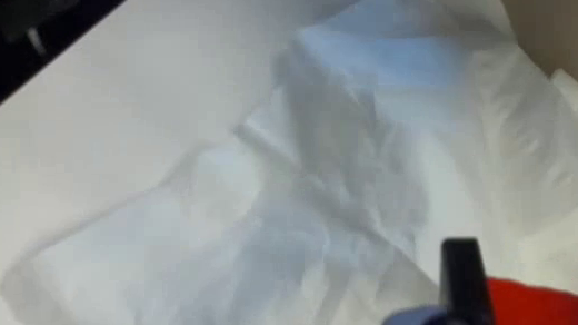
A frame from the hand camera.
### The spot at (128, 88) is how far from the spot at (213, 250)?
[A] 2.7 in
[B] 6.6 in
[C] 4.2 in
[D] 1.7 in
A

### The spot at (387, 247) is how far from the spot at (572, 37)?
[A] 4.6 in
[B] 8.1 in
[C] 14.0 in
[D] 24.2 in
A

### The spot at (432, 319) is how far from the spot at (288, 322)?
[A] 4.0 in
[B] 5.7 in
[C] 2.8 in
B

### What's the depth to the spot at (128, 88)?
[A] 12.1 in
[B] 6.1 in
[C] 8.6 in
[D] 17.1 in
A

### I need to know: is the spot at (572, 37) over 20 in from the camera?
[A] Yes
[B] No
B

